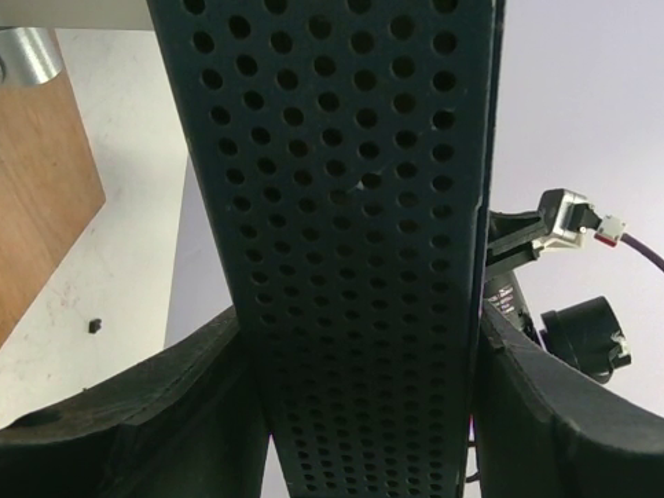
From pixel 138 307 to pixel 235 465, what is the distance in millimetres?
662

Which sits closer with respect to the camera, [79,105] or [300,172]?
[300,172]

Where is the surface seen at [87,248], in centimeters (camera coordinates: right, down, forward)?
(-23.2, -0.1, 59.2)

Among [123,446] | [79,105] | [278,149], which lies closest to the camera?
[123,446]

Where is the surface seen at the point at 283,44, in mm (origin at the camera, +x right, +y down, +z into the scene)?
(-7, -28, 83)

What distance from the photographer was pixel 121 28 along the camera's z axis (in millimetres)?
315

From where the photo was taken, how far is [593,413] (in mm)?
75

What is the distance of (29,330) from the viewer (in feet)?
1.708

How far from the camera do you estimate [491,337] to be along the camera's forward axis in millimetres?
111

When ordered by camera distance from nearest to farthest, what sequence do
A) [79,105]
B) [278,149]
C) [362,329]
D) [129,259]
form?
[278,149] < [362,329] < [79,105] < [129,259]

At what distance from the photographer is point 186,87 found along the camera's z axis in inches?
3.50

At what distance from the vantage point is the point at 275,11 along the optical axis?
80 mm

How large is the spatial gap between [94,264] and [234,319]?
53.6 cm

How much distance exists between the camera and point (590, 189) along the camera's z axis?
0.853 meters

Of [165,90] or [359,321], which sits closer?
[359,321]

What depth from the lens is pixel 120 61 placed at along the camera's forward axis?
1.943 feet

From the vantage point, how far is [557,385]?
0.086 meters

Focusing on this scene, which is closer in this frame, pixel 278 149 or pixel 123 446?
pixel 123 446

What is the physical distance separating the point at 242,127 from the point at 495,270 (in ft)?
1.214

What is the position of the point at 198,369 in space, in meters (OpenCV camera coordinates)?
(-0.021, 0.019, 0.098)

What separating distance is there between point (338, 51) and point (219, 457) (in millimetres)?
68
